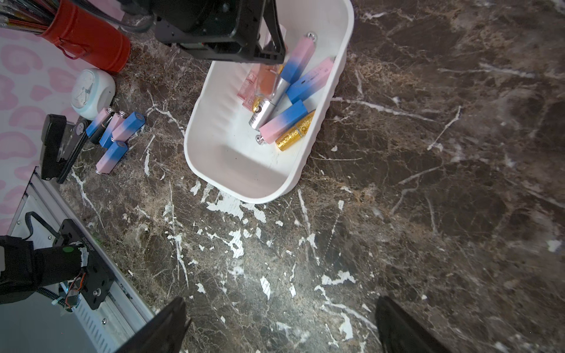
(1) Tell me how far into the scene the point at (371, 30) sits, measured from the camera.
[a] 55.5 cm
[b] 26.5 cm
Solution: [b]
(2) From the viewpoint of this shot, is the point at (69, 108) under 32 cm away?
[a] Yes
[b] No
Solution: [b]
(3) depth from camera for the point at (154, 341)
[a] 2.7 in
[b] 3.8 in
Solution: [a]
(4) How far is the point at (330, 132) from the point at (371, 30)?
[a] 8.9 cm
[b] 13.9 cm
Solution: [b]
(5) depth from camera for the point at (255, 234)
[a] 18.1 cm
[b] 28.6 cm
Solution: [b]
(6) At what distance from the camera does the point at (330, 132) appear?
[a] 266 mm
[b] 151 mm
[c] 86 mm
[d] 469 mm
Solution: [a]
